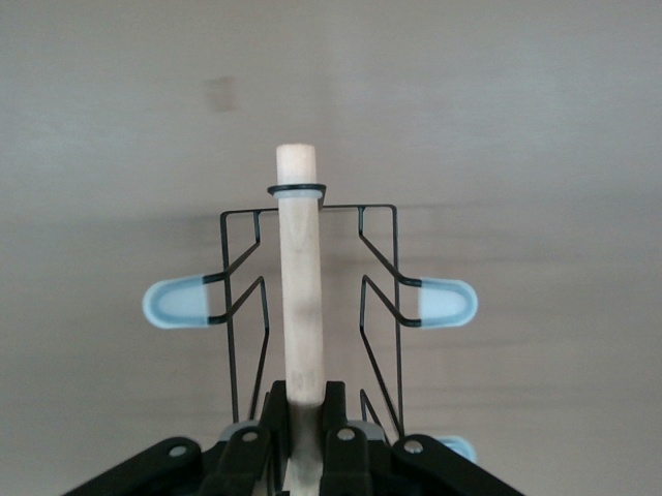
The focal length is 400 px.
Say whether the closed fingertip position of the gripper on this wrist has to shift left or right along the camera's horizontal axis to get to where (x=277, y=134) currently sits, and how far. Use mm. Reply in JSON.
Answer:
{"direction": "left", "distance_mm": 41}

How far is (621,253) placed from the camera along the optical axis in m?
0.379

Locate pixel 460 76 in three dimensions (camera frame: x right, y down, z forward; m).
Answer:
(0.111, -0.154, 0.350)

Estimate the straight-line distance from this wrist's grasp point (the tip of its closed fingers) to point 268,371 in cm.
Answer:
27.0

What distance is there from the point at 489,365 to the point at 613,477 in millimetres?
195

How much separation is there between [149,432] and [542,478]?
43.7cm

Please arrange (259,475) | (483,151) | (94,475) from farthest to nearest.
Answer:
(94,475) → (483,151) → (259,475)

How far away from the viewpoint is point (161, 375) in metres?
0.426

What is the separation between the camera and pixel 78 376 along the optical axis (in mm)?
431

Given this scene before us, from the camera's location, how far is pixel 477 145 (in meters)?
0.363

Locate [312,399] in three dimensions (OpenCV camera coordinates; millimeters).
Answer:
(-7, 50, 136)

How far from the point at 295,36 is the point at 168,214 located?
0.662 ft

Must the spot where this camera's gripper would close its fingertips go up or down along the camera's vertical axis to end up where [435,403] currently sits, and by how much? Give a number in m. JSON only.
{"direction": "down", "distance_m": 0.097}

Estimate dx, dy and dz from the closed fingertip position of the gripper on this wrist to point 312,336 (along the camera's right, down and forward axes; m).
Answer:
(0.003, -0.034, -0.031)

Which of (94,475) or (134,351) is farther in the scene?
(94,475)

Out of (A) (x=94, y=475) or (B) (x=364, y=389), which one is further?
(A) (x=94, y=475)

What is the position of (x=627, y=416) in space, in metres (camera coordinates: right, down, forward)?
(0.307, 0.172, 0.416)

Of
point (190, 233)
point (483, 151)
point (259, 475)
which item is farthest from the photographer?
point (190, 233)

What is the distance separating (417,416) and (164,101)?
1.317 feet

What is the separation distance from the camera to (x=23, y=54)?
0.360 metres

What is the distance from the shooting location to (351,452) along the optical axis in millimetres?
108

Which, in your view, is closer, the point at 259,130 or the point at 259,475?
the point at 259,475

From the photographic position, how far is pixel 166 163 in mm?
377

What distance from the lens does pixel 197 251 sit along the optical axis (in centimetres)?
39.5

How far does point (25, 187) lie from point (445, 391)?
1.533ft

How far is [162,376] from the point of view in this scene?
16.80 inches

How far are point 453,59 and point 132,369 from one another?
17.37 inches
